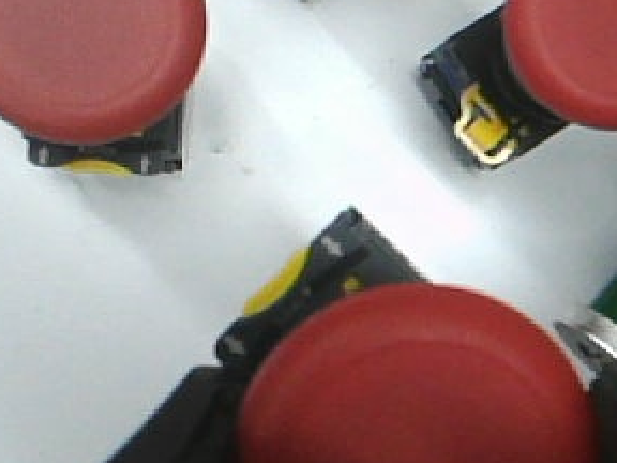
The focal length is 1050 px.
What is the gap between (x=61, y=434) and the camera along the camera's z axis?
23.7cm

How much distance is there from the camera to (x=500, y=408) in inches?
4.36

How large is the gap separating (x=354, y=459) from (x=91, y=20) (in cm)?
8.8

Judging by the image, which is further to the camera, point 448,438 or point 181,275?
point 181,275

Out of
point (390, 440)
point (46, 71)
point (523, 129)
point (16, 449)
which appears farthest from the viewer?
point (16, 449)

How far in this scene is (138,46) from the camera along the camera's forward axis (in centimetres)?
16.7

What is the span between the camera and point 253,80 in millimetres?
242

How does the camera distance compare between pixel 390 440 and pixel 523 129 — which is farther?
pixel 523 129

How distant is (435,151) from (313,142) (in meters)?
0.029

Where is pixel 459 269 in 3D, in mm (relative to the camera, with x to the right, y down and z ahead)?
(35, 9, 245)

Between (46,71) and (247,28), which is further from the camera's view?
(247,28)

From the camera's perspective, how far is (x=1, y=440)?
236mm

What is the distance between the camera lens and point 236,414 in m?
0.119

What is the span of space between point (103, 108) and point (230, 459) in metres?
0.071

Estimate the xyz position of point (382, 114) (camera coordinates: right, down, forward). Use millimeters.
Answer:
(17, -27, 244)

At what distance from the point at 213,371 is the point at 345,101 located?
130 millimetres

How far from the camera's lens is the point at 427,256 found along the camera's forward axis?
0.801 feet

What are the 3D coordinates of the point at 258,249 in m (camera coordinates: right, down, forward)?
(-0.011, 0.004, 0.241)

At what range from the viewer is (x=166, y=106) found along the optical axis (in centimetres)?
16.9

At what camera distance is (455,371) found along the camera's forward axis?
11.1 cm

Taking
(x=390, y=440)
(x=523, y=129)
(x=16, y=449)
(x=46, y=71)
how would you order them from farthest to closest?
(x=16, y=449)
(x=523, y=129)
(x=46, y=71)
(x=390, y=440)

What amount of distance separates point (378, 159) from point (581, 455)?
0.138 metres

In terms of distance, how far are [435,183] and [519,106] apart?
4.5cm
